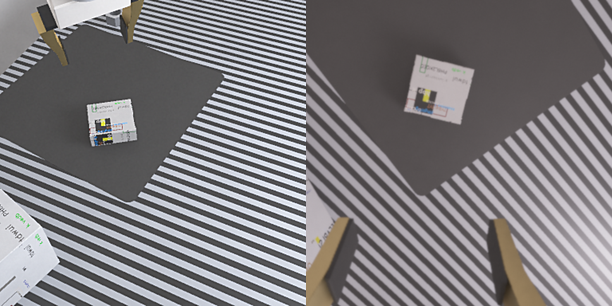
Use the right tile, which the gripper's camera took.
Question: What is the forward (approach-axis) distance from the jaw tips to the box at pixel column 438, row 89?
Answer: The box at pixel column 438, row 89: 208 millimetres.

